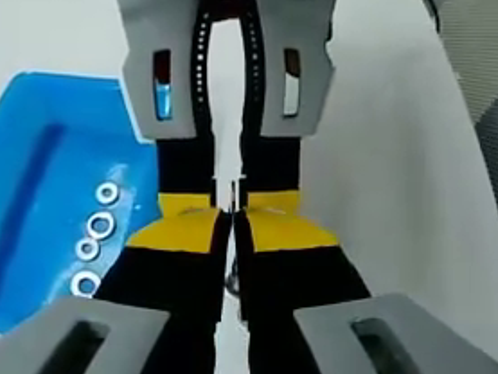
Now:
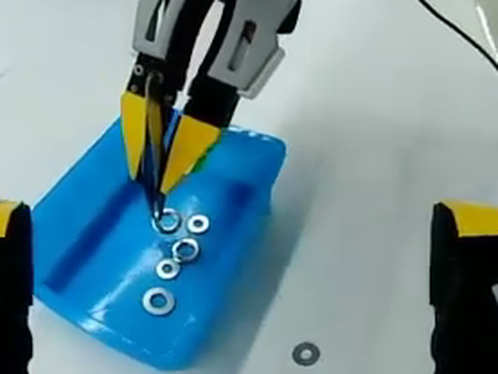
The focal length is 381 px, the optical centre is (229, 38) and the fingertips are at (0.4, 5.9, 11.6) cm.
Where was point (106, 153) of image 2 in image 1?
[3, 130]
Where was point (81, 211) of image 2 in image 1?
out of view
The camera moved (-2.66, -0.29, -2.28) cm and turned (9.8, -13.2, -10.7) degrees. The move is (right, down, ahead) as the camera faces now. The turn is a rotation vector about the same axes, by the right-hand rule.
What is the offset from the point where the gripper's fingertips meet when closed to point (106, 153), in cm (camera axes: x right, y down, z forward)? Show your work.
Match in image 1: (3, 130)
Lens distortion: too large to triangulate
Depth by eye ≈ 25.0 cm
Right of the camera ≈ -8.7 cm
Down from the camera ≈ 8.1 cm
From the fingertips = (right, down, depth) - fingertips = (-8.7, 8.1, 25.0) - (0.4, 5.9, 11.6) = (-9.1, 2.2, 13.4) cm
Would closing now pinch that exact spot? no
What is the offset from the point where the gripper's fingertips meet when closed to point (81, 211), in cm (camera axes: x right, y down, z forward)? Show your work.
Match in image 1: out of view, so can't triangulate
Depth by eye ≈ 22.7 cm
Right of the camera ≈ -10.1 cm
Down from the camera ≈ 11.8 cm
From the fingertips = (right, down, depth) - fingertips = (-10.1, 11.8, 22.7) - (0.4, 5.9, 11.6) = (-10.5, 5.9, 11.1) cm
Would closing now pinch that exact spot? no
